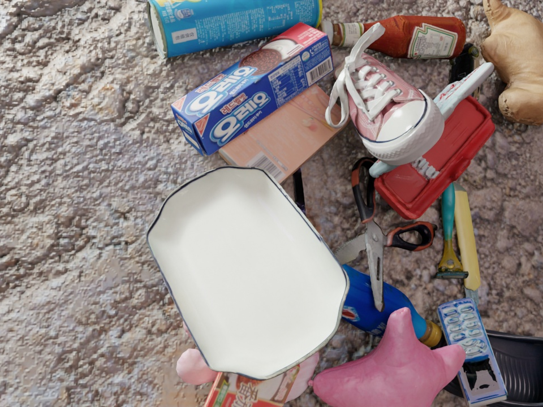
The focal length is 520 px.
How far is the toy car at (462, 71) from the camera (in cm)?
75.1
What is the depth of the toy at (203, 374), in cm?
58.2
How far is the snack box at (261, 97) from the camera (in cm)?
63.4
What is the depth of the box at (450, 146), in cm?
65.0
